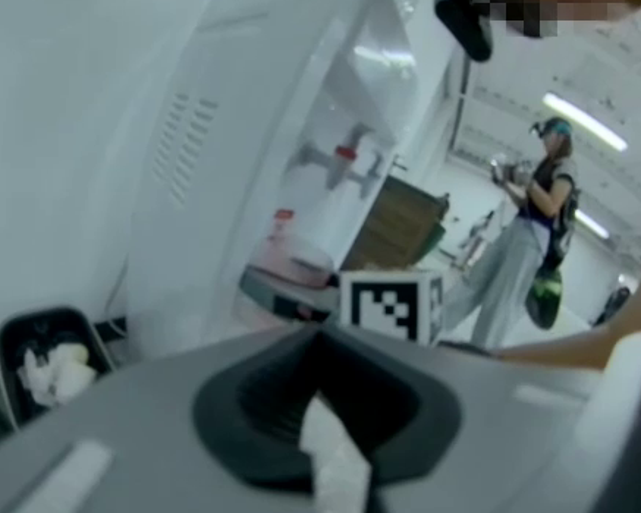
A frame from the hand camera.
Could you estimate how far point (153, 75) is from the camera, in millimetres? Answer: 237 mm.
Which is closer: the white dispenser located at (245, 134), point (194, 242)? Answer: The white dispenser located at (245, 134).
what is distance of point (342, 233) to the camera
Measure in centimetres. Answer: 41.2 cm.
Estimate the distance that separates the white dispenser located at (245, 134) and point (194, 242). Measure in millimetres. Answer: 124 mm.
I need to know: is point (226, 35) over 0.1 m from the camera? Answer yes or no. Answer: Yes.
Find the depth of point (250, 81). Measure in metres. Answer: 0.150 m.
